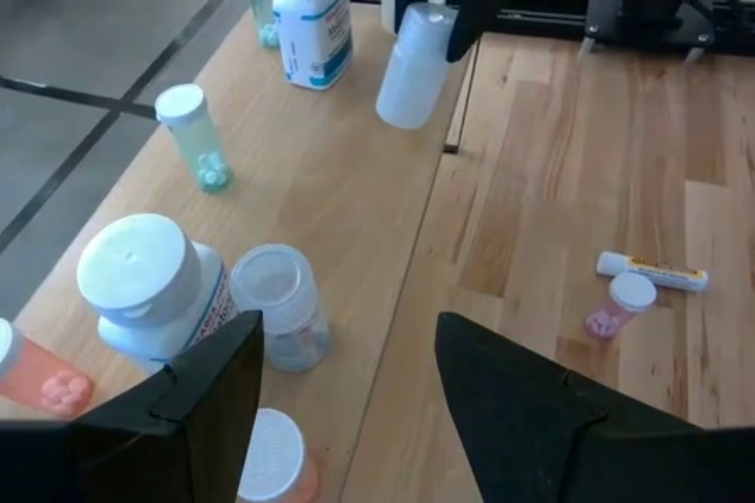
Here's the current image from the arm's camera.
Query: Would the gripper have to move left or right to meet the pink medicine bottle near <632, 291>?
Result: right
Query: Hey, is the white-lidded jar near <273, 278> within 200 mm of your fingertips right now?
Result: Yes
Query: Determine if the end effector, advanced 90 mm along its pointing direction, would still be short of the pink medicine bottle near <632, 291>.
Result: Yes
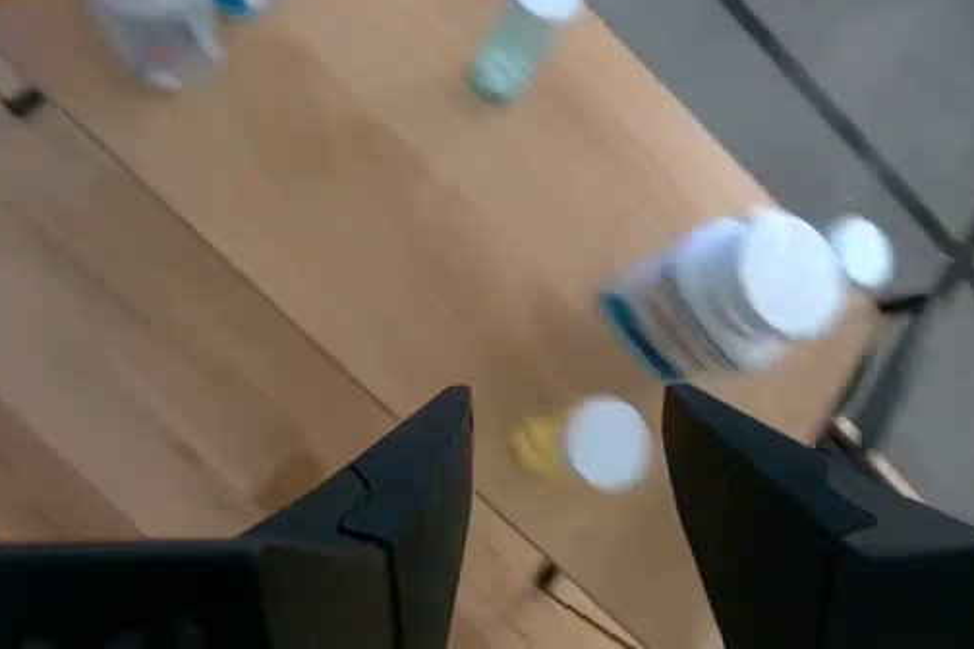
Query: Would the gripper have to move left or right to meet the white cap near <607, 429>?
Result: right
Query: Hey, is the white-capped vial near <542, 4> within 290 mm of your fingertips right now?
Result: Yes
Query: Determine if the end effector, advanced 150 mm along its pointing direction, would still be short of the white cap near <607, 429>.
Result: No
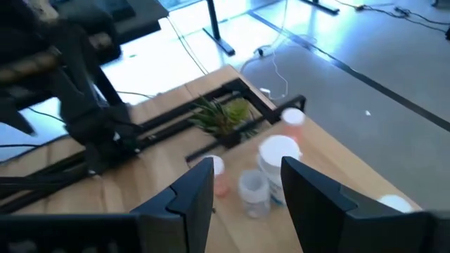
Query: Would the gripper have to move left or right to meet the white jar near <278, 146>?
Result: right
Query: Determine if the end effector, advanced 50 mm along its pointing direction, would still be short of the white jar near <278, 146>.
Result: Yes
